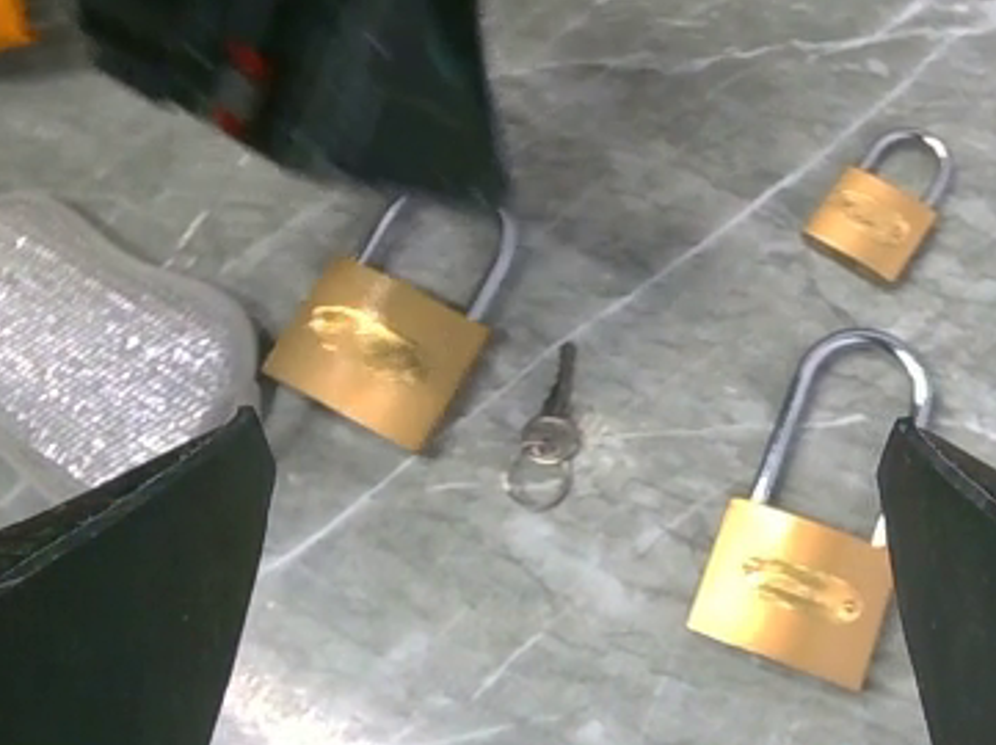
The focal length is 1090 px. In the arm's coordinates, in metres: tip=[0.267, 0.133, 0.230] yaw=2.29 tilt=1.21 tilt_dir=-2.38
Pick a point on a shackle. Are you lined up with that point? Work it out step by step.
Shackle: at (371, 252)
Spot straight below the gripper: (686, 594)
Gap right in the image ≈ -0.114 m
Gap up in the image ≈ 0.125 m
Image right, in the arm's axes = (cos(yaw), sin(yaw)) = (cos(2.29), sin(2.29)) = (-0.659, 0.752)
Image up, in the arm's axes = (-sin(yaw), cos(yaw)) = (-0.752, -0.659)
Move = gap right * image right + gap up * image up = -0.114 * (-0.659, 0.752) + 0.125 * (-0.752, -0.659) = (-0.019, -0.168) m
New position = tip + move = (0.267, 0.133) + (-0.019, -0.168) = (0.248, -0.035) m
Length of the move = sqrt((-0.019)^2 + (-0.168)^2) = 0.169 m
Lined up (within 0.02 m)? 0.169 >= 0.02, so no
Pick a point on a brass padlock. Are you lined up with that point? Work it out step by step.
Brass padlock: at (382, 351)
Spot straight below the gripper: (686, 594)
Gap right in the image ≈ -0.102 m
Gap up in the image ≈ 0.081 m
Image right, in the arm's axes = (cos(yaw), sin(yaw)) = (cos(2.29), sin(2.29)) = (-0.659, 0.752)
Image up, in the arm's axes = (-sin(yaw), cos(yaw)) = (-0.752, -0.659)
Move = gap right * image right + gap up * image up = -0.102 * (-0.659, 0.752) + 0.081 * (-0.752, -0.659) = (0.006, -0.130) m
New position = tip + move = (0.267, 0.133) + (0.006, -0.130) = (0.273, 0.003) m
Length of the move = sqrt(0.006^2 + (-0.130)^2) = 0.130 m
Lined up (within 0.02 m)? 0.130 >= 0.02, so no
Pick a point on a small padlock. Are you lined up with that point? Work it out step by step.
Small padlock: at (867, 224)
Spot straight below the gripper: (686, 594)
Gap right in the image ≈ 0.066 m
Gap up in the image ≈ 0.123 m
Image right, in the arm's axes = (cos(yaw), sin(yaw)) = (cos(2.29), sin(2.29)) = (-0.659, 0.752)
Image up, in the arm's axes = (-sin(yaw), cos(yaw)) = (-0.752, -0.659)
Move = gap right * image right + gap up * image up = 0.066 * (-0.659, 0.752) + 0.123 * (-0.752, -0.659) = (-0.136, -0.031) m
New position = tip + move = (0.267, 0.133) + (-0.136, -0.031) = (0.131, 0.102) m
Length of the move = sqrt((-0.136)^2 + (-0.031)^2) = 0.139 m
Lined up (within 0.02 m)? 0.139 >= 0.02, so no
